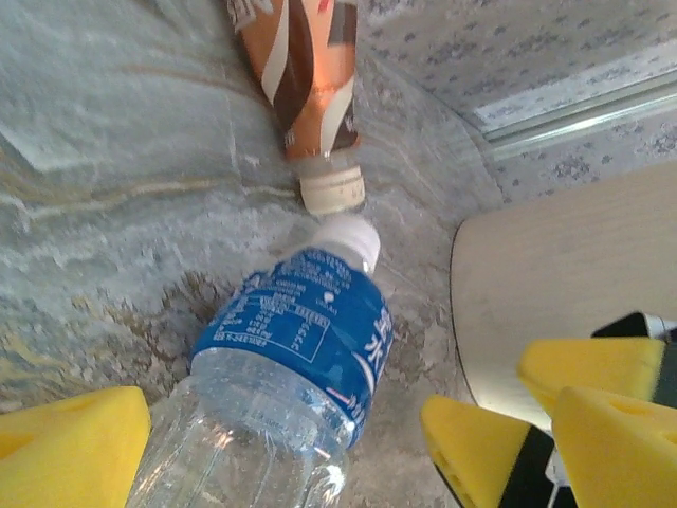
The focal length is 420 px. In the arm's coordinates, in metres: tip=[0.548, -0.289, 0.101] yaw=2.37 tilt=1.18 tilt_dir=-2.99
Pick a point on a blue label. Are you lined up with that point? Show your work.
Blue label: pixel (313, 314)
Spot straight below the gripper: (277, 411)
Error right in the image ≈ 0.010 m
Error up in the image ≈ 0.027 m
Image right, in the arm's axes = (cos(yaw), sin(yaw)) = (cos(2.37), sin(2.37)) = (-0.717, 0.697)
Image up, in the arm's axes = (-sin(yaw), cos(yaw)) = (-0.697, -0.717)
Move = error right · image right + error up · image up = 0.010 · (-0.717, 0.697) + 0.027 · (-0.697, -0.717) = (-0.026, -0.012) m
Target = tip + move = (0.548, -0.289) + (-0.026, -0.012) = (0.522, -0.301) m
Distance to move = √((-0.026)² + (-0.012)²) = 0.029 m
Lined up (within 0.02 m)? 0.029 ≥ 0.02, so no
